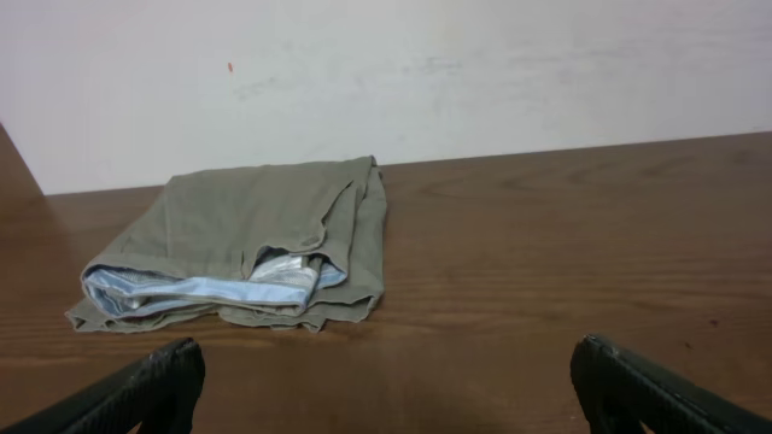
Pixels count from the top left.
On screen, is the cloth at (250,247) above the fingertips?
yes
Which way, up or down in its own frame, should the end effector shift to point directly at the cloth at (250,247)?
down
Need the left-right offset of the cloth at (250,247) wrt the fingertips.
5.6 inches to the left
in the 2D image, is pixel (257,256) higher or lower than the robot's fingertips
higher
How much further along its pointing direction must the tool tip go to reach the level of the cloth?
10.7 inches
